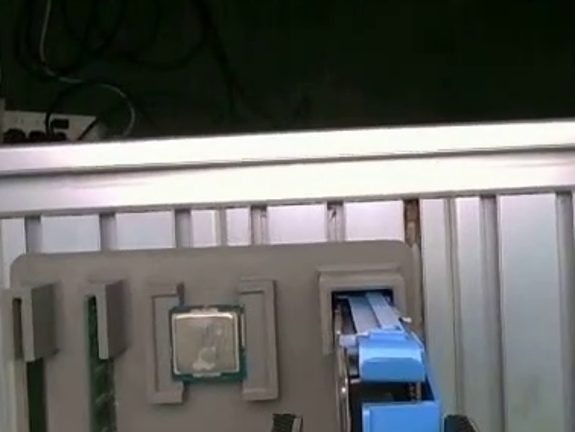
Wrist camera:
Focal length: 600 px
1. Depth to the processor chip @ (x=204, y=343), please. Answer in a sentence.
The estimated depth of the processor chip @ (x=204, y=343) from the camera is 29.8 centimeters.
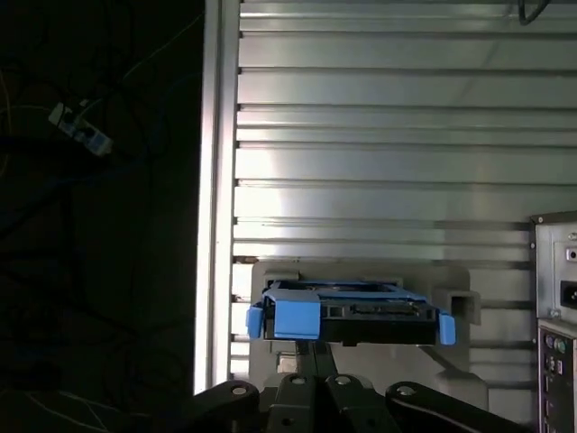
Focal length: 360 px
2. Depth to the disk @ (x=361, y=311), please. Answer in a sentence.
The estimated depth of the disk @ (x=361, y=311) from the camera is 20.7 centimeters.
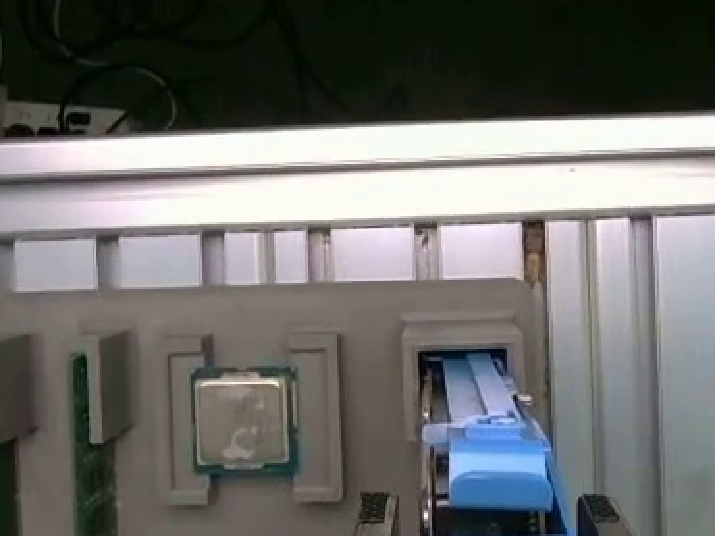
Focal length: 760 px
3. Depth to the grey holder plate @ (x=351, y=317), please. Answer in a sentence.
The estimated depth of the grey holder plate @ (x=351, y=317) from the camera is 27.8 centimeters.
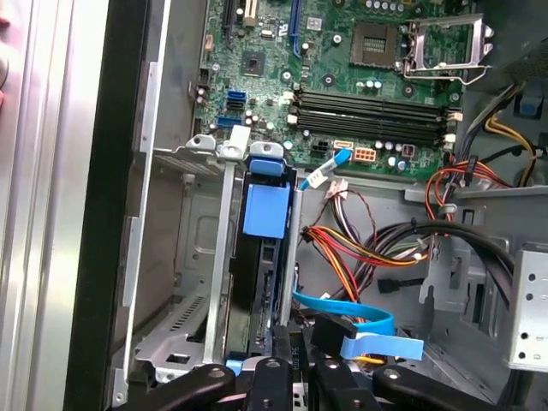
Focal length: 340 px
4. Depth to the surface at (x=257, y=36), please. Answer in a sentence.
The estimated depth of the surface at (x=257, y=36) from the camera is 31.5 centimeters.
